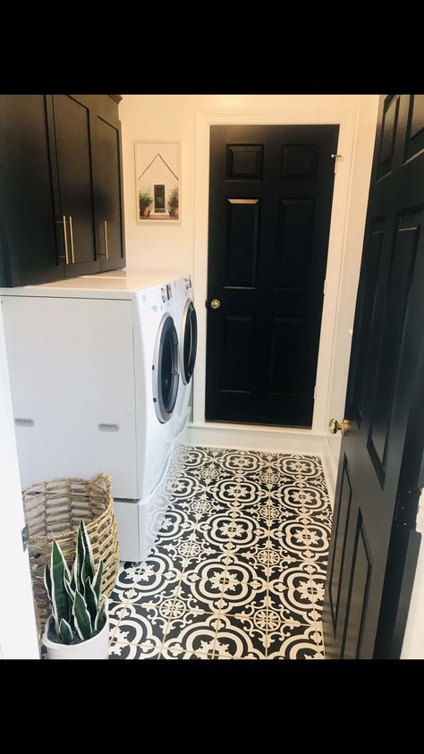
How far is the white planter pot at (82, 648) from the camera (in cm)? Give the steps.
Endpoints: (42, 638), (109, 638)
True size ≈ 19.6 cm
Size in the image = 109 - 42 = 67 px
Focal length ≈ 440 px
Depth = focal length * true size / size in the image = 440 * 19.6 / 67 = 128.7 cm
